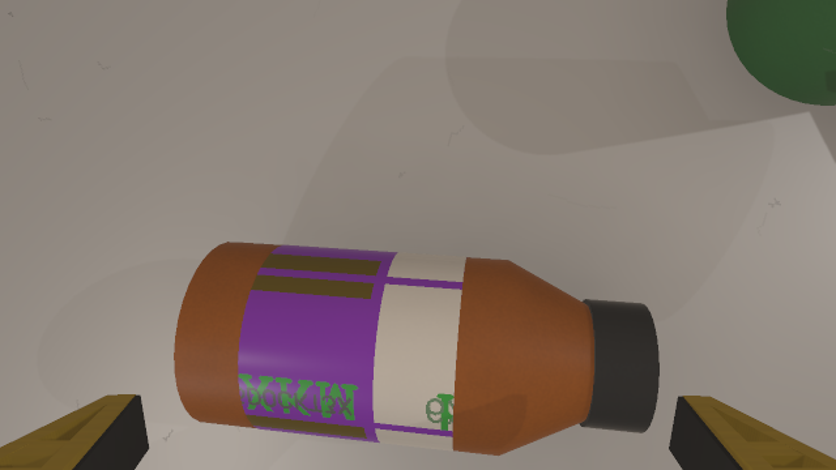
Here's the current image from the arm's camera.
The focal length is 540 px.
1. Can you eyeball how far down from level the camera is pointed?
~82 deg
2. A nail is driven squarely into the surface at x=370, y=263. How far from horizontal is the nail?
~27 deg
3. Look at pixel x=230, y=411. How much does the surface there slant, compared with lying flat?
~42 deg
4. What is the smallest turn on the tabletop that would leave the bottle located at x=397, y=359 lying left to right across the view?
~4 deg
